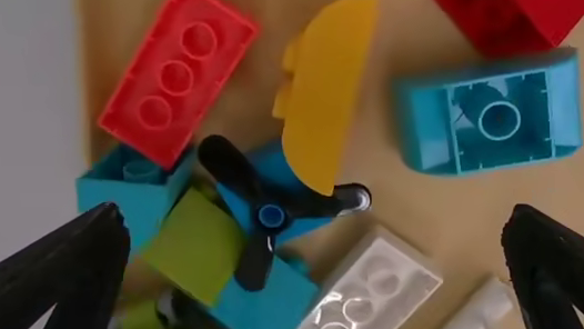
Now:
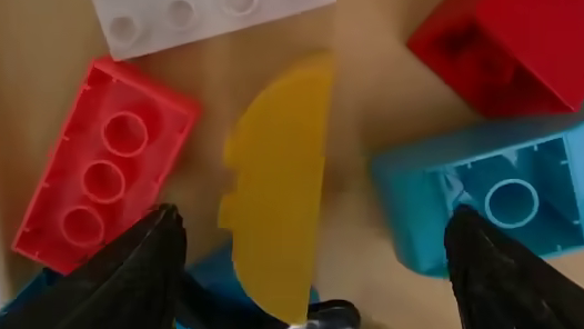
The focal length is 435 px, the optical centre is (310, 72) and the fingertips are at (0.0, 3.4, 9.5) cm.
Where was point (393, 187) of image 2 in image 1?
[408, 102]
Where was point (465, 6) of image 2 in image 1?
out of view
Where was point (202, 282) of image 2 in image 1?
[249, 164]
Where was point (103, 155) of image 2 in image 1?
[178, 56]
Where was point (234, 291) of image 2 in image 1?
[277, 172]
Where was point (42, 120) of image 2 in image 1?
[127, 26]
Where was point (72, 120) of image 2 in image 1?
[158, 25]
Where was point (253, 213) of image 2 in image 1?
[302, 105]
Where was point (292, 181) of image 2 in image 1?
[335, 83]
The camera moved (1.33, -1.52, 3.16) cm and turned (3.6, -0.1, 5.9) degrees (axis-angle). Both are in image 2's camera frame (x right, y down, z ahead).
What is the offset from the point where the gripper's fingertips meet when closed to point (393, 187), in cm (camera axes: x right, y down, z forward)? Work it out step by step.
Same point in image 1: (408, 102)
Lens distortion: small
Corrected for the turn = (408, 102) rotated by (-3.6, 0.1, -5.9) degrees = (413, 119)
Shift in y = 119 − 187 = -68 px
Pixels from centre = 119 − 72 = 47 px
Depth = (focal length × move down − pixels from centre × move ahead) / shift = (435 × (-1.52) − 47 × 3.16) / (-68) = (-661.2 − 148.52) / (-68) = -809.72 / (-68) = 11.9 cm
Right of the camera = (x − centre x) × depth / focal length = (393 − 310) × 11.9 / 435 = 2.3 cm
Down from the camera = (y − centre y) × depth / focal length = (187 − 72) × 11.9 / 435 = 3.1 cm
Offset = (right, down, depth) − fingertips = (2.3, 3.1, 11.9) − (0.0, 3.4, 9.5) = (2.3, -0.3, 2.4) cm
Would the fingertips close on that exact spot? no
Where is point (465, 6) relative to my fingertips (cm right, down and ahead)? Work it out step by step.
Same point in image 1: out of view, so can't triangulate
Depth by eye ≈ 10.0 cm
Right of the camera = (x − centre x) × depth / focal length = (465 − 310) × 10.0 / 435 = 3.6 cm
Down from the camera = (y − centre y) × depth / focal length = (6 − 72) × 10.0 / 435 = -1.5 cm
Offset = (right, down, depth) − fingertips = (3.6, -1.5, 10.0) − (0.0, 3.4, 9.5) = (3.6, -4.9, 0.5) cm
Would the fingertips close on that exact spot? no
